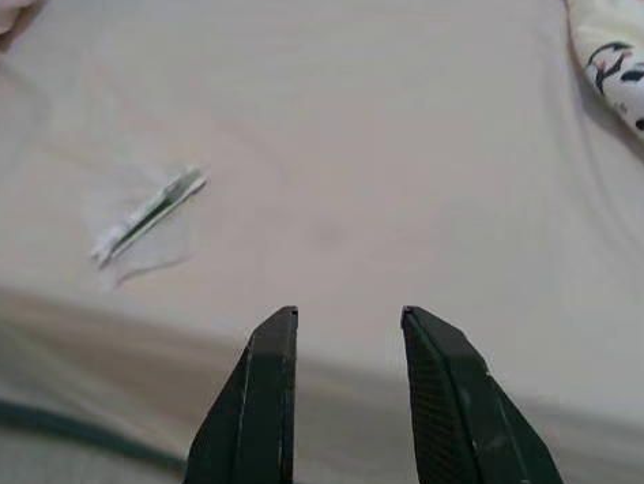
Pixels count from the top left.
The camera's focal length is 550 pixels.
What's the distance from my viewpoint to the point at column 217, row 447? I'd estimate 7 cm.
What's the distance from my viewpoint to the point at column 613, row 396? I'd estimate 42 cm.
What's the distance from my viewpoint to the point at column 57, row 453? I'd estimate 82 cm.
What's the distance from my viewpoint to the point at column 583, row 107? I'd estimate 64 cm.
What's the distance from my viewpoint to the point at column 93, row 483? I'd estimate 79 cm.
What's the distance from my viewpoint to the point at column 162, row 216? I'd estimate 53 cm.
